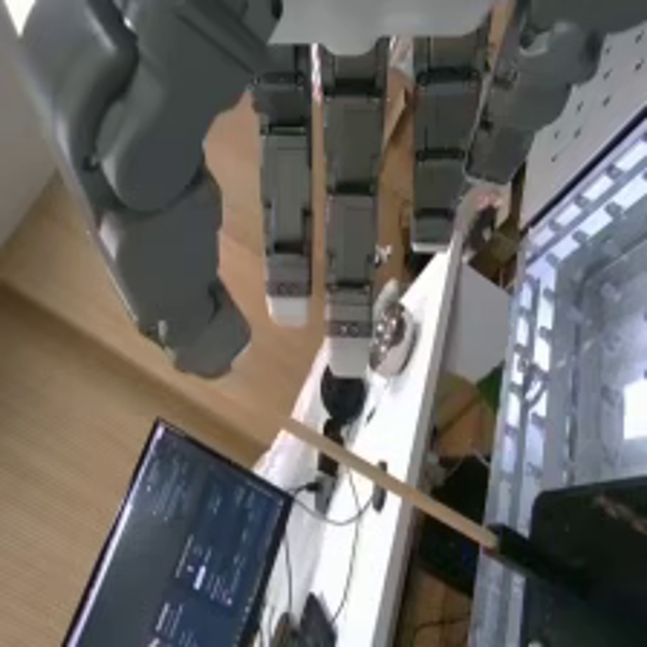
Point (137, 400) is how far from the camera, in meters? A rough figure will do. 2.49 m
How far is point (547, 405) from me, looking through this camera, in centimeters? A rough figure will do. 25 cm
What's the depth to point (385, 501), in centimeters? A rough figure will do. 59 cm
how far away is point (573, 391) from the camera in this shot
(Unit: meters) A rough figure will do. 0.23 m
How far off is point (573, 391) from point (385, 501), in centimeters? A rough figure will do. 40 cm
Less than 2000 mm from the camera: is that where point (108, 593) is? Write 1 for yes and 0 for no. 1
